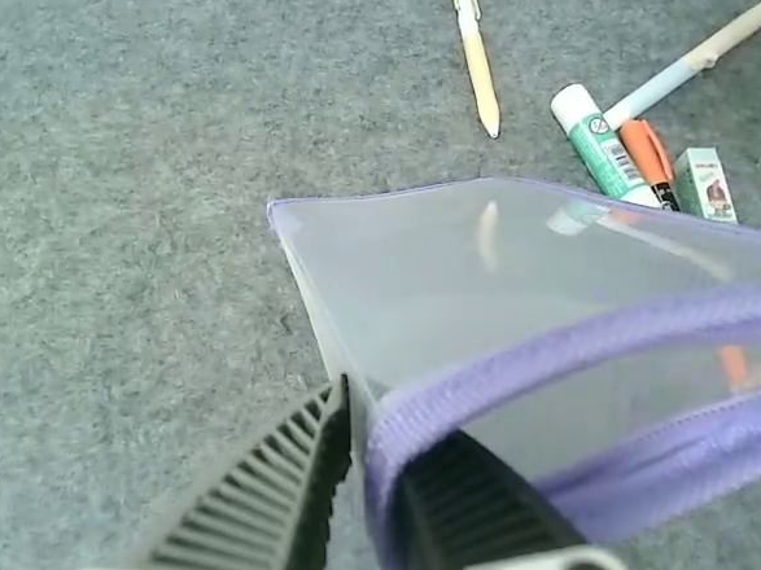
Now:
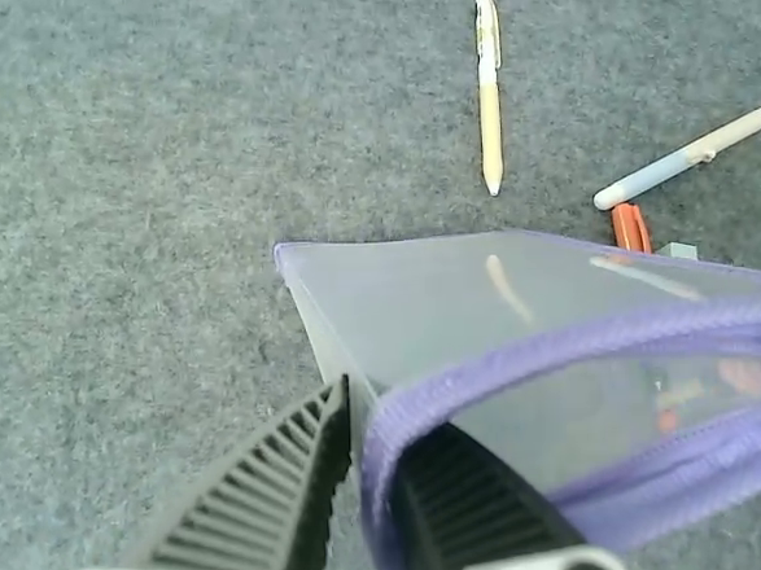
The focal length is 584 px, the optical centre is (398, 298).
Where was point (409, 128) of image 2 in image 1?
[399, 91]
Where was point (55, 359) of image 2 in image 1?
[85, 360]
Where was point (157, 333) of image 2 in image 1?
[179, 321]
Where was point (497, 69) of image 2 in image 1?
[477, 20]
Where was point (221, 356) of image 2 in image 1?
[244, 334]
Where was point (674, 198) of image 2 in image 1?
[683, 109]
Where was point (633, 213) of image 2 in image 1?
[643, 128]
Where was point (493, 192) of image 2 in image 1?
[493, 135]
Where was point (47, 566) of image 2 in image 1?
[98, 563]
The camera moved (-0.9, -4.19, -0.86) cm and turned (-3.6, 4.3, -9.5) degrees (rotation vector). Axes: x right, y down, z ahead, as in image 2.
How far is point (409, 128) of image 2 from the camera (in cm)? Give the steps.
In image 1: (399, 91)
Lens distortion: small
Without the rotation = (399, 91) rotated by (3.6, -4.3, 9.5) degrees = (393, 48)
Parallax in y = 48 − 128 = -80 px
Pixels from centre = 48 − 298 = -250 px
Depth = (focal length × move down − pixels from centre × move ahead) / parallax = (584 × (-4.19) − (-250) × (-0.86)) / (-80) = (-2446.96 − 215) / (-80) = -2661.96 / (-80) = 33.3 cm
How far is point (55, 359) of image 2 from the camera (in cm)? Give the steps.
In image 1: (85, 360)
Lens distortion: small
Without the rotation = (85, 360) rotated by (3.6, -4.3, 9.5) degrees = (24, 267)
Parallax in y = 267 − 359 = -92 px
Pixels from centre = 267 − 298 = -31 px
Depth = (focal length × move down − pixels from centre × move ahead) / parallax = (584 × (-4.19) − (-31) × (-0.86)) / (-92) = (-2446.96 − 26.66) / (-92) = -2473.62 / (-92) = 26.9 cm
